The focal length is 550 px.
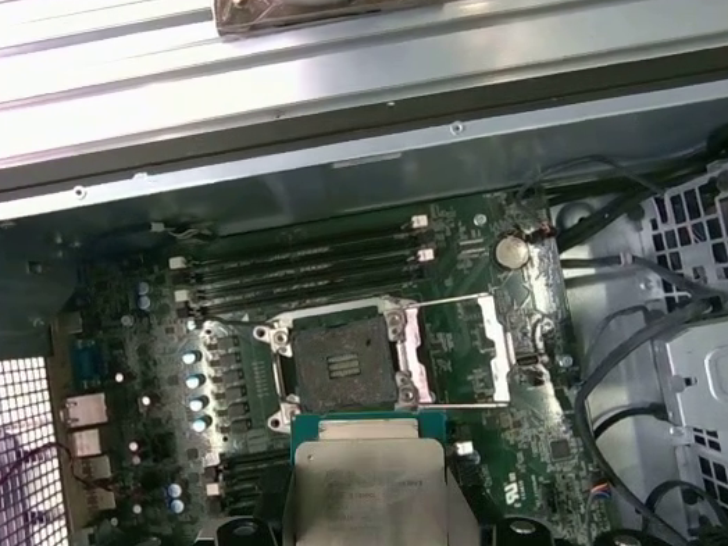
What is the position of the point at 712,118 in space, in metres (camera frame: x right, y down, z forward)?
(0.164, -0.073, 0.267)

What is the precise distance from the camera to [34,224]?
0.246 m

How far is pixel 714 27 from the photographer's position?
381mm

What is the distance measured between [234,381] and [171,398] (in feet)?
0.136

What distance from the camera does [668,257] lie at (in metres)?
0.341

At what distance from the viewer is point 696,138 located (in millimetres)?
309

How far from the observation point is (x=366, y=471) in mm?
156

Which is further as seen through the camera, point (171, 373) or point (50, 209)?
point (171, 373)

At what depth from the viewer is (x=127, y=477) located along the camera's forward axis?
322mm

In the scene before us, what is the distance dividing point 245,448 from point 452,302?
15.5 centimetres

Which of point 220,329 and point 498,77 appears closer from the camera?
point 220,329

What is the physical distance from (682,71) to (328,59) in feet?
0.778

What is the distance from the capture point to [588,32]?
1.255ft

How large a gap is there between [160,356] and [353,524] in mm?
220

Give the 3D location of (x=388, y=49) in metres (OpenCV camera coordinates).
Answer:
(0.016, -0.154, 0.380)

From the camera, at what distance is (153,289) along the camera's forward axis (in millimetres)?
338
